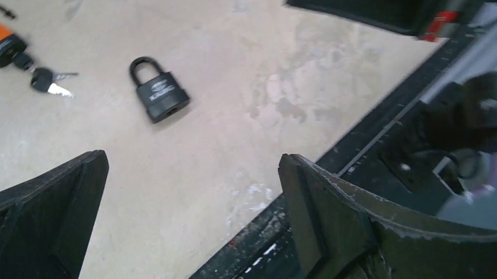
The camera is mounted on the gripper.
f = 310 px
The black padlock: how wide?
About 50 mm.

